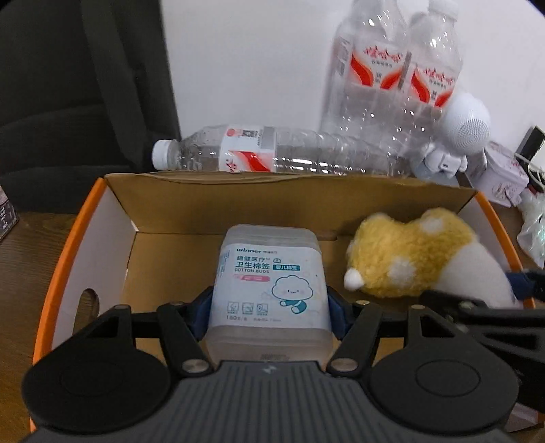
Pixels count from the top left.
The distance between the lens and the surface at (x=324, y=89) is 25.6 cm.
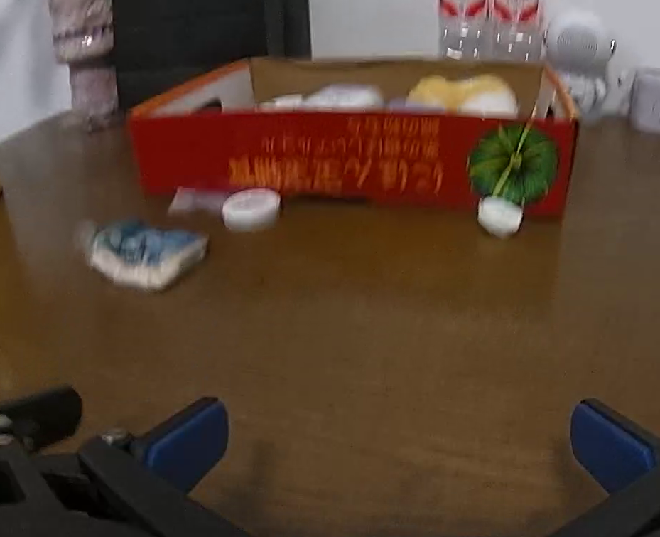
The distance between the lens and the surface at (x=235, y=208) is 36.2 cm.
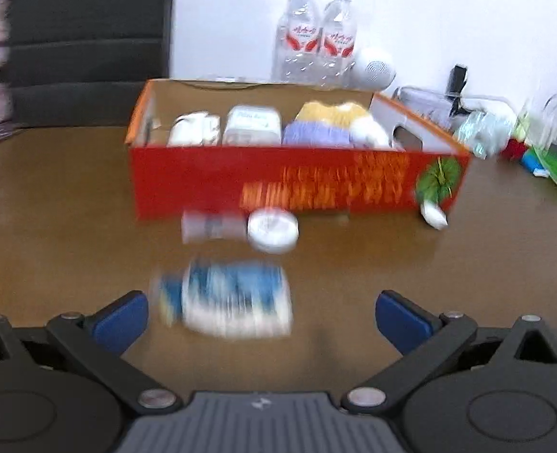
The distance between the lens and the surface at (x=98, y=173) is 34.4 cm.
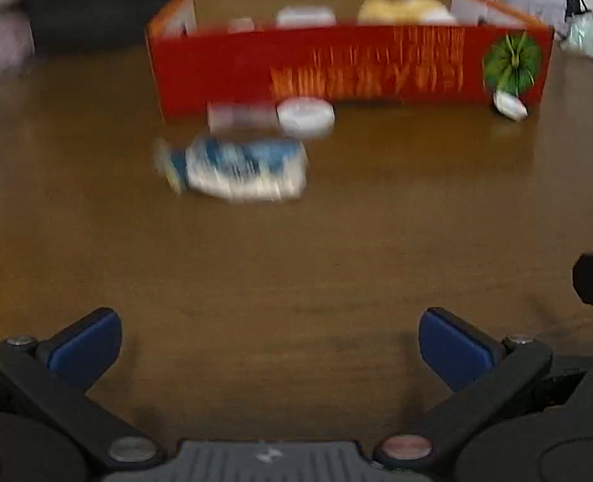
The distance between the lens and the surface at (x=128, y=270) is 21.6 cm.
